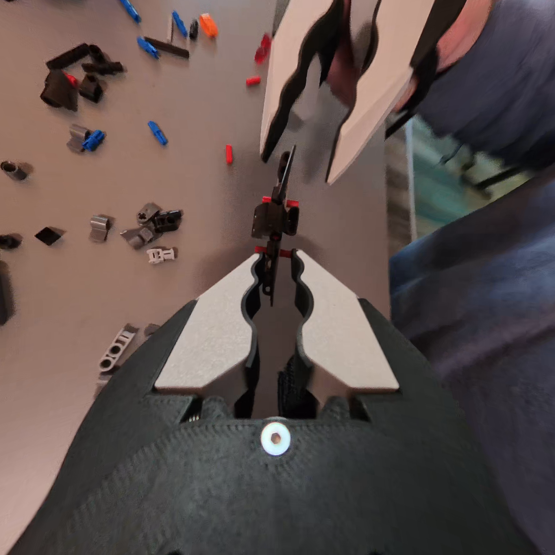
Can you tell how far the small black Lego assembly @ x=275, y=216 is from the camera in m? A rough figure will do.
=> 0.13 m
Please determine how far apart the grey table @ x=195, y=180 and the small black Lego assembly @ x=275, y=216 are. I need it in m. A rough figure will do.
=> 0.09 m
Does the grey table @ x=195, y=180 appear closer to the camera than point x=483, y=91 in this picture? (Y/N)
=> Y
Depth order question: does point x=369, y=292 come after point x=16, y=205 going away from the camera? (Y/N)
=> Y
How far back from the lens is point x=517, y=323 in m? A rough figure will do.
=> 0.17 m
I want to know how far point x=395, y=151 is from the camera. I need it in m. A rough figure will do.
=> 2.03 m
